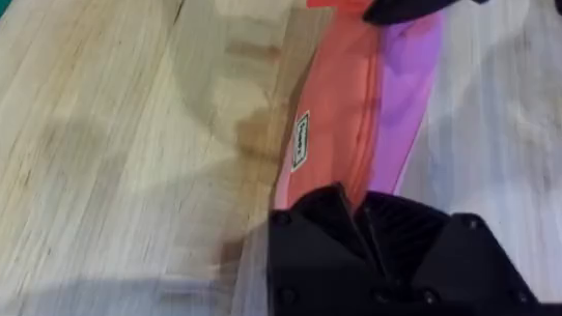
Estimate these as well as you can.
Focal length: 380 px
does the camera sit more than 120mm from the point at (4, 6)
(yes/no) yes
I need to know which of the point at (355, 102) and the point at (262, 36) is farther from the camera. That's the point at (262, 36).
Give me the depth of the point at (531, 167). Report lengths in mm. Around 342mm.
